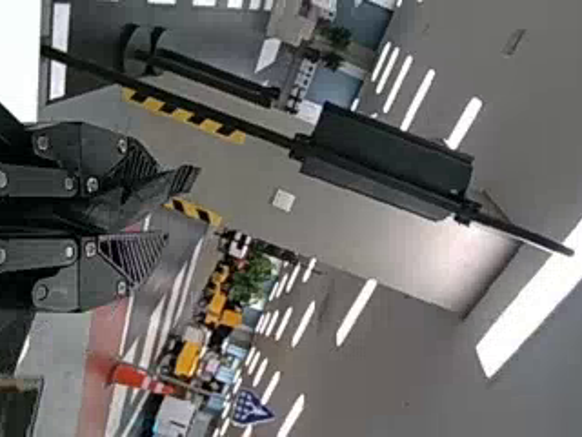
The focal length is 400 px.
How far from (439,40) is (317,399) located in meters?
5.676

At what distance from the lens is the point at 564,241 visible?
212.0 centimetres

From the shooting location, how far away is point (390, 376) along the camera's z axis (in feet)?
11.785

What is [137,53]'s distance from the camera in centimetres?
221.9

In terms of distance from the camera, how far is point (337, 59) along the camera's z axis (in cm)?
1094.6

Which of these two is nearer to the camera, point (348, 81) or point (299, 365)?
point (299, 365)

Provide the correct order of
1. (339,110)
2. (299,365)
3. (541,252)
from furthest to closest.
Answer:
1. (299,365)
2. (541,252)
3. (339,110)

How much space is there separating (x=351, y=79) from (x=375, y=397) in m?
9.355

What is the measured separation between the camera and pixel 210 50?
352.1 cm

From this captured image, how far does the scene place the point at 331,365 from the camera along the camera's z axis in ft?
17.853

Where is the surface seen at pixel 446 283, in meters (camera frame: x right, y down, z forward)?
(1.044, 0.434, 2.634)

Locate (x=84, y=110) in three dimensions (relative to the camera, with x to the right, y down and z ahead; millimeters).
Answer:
(-1039, -546, 1973)

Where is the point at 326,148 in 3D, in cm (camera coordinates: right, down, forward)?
(14.7, -29.1, 163.5)

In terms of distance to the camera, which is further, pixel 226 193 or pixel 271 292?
pixel 271 292

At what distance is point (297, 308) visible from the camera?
8.320 meters

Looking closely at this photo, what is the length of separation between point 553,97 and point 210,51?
2.761m

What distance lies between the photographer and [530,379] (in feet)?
6.610

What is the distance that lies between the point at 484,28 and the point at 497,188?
2.481 meters

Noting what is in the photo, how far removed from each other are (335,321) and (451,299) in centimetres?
353.6

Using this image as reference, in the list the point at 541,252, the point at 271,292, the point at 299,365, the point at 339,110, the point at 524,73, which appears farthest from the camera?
the point at 271,292

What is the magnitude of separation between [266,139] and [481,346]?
194.7 centimetres

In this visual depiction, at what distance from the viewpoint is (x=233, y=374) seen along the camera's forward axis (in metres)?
10.075

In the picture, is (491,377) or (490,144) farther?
(490,144)
